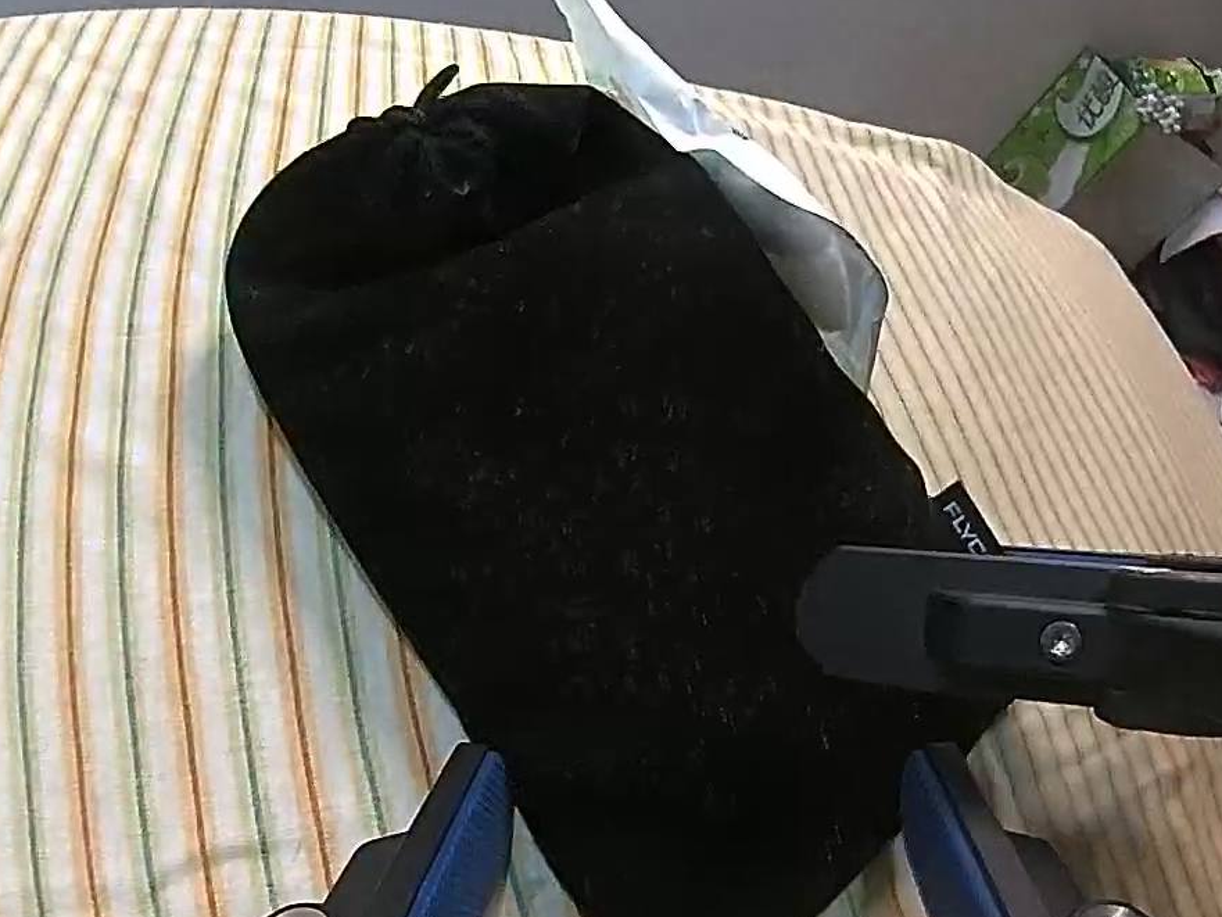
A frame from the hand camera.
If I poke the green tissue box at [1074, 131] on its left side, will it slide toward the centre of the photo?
No.
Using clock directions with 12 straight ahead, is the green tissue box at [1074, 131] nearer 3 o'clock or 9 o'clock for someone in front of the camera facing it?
9 o'clock.
